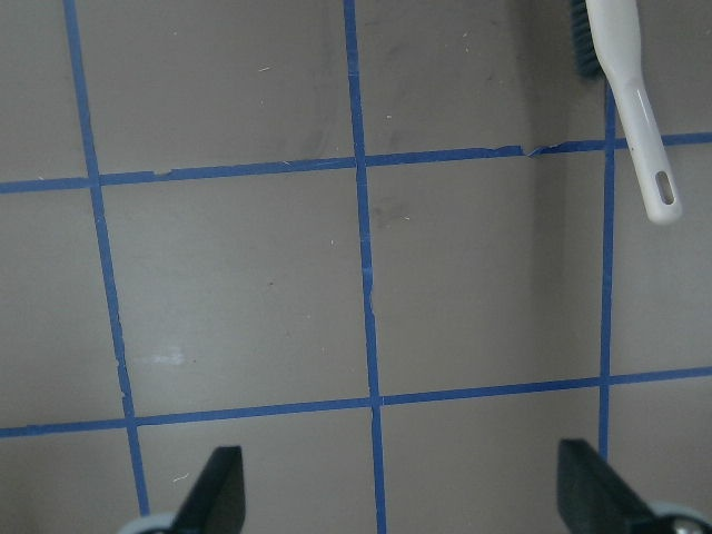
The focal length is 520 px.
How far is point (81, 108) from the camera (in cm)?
45.9
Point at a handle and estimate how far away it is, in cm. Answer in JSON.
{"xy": [656, 178], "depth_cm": 41.4}
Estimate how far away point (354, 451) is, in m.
0.532
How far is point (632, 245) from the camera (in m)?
0.507
